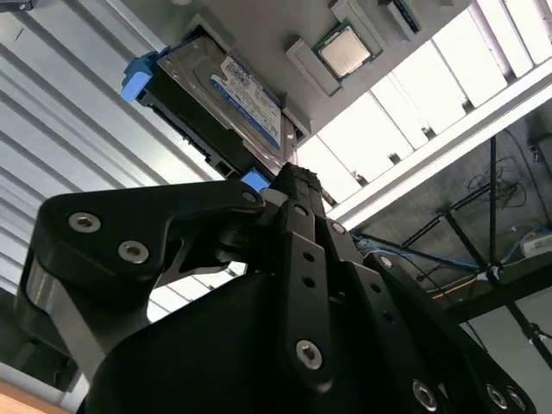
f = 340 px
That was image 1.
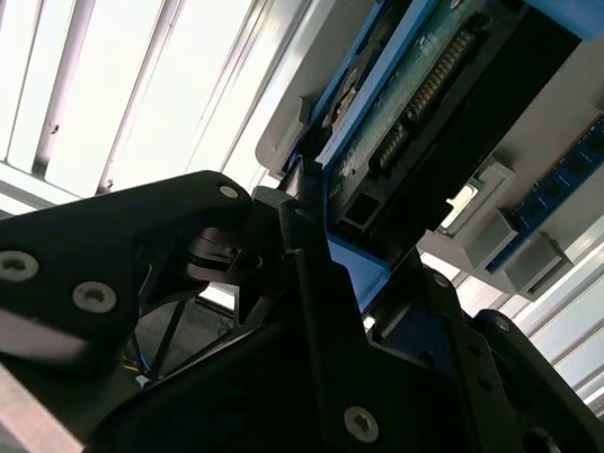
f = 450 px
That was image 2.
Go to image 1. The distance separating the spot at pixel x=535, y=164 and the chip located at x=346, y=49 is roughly 130.7 centimetres.
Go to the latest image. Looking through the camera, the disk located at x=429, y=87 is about 10.8 centimetres away.
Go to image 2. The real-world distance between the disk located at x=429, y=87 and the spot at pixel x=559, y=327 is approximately 30.2 centimetres.
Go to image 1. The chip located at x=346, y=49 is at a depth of 27.6 centimetres.
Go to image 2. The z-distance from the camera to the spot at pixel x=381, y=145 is 11.9 centimetres.
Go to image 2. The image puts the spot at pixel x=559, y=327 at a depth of 33.4 centimetres.
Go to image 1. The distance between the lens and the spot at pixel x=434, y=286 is 154.0 centimetres.
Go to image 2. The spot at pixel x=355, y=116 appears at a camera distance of 14.6 centimetres.
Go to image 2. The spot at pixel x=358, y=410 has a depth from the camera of 6.6 centimetres.
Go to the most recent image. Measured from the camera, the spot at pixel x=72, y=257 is 7.3 centimetres away.
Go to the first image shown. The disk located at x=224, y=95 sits 19.7 centimetres from the camera.
